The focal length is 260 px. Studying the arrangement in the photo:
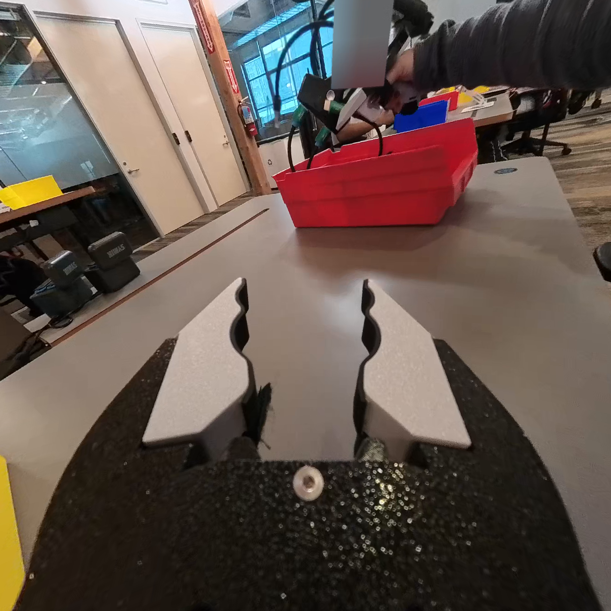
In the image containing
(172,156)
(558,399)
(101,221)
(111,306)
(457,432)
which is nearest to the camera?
(457,432)

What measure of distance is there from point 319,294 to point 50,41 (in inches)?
179.55

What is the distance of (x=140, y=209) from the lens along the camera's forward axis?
3637 mm

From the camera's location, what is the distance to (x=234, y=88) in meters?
3.078

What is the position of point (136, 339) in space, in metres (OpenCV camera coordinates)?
(-0.213, 0.043, 0.325)

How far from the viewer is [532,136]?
117.09 inches

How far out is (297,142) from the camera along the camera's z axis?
4.360 meters

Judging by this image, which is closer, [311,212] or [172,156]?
[311,212]

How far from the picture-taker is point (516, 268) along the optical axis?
256mm

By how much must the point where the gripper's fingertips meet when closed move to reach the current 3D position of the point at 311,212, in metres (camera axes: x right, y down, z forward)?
(0.010, -0.155, 0.316)

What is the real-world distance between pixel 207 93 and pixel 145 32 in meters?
0.981

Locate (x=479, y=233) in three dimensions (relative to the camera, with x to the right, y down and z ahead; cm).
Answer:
(22.2, -9.2, 32.7)

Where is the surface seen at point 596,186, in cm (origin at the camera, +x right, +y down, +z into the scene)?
(205.9, -83.8, 181.2)

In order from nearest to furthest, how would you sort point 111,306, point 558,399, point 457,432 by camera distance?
point 457,432 < point 558,399 < point 111,306

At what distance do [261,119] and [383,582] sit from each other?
6225 mm

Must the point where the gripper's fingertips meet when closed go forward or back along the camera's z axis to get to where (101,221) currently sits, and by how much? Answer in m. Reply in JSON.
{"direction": "forward", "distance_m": 3.129}

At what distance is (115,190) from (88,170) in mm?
320

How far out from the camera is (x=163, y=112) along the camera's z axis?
3.659m

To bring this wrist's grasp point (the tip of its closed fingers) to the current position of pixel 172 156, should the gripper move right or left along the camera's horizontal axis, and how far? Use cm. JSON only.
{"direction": "left", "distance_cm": 202.8}

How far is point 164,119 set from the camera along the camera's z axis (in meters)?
3.679

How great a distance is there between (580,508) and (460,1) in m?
7.631

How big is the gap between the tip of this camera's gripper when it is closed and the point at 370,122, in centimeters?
44.6

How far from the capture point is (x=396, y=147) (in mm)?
501

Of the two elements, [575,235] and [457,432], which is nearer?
[457,432]

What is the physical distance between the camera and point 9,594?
0.130m

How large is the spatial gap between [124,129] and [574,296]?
466.4cm

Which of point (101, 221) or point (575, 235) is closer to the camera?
point (575, 235)
